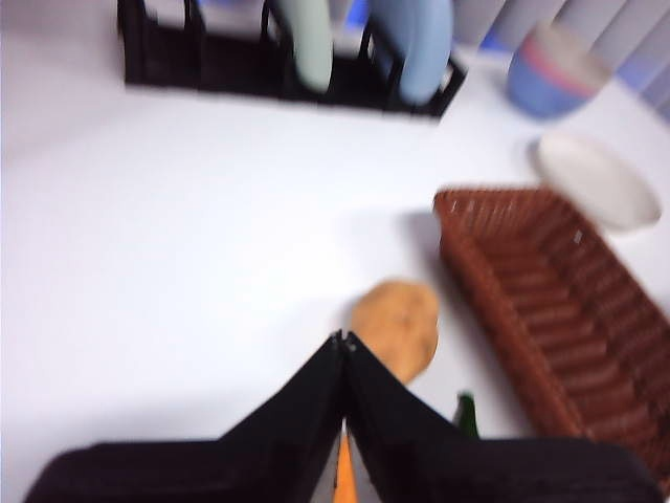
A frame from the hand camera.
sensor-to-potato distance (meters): 0.334
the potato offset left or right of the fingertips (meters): right 0.037
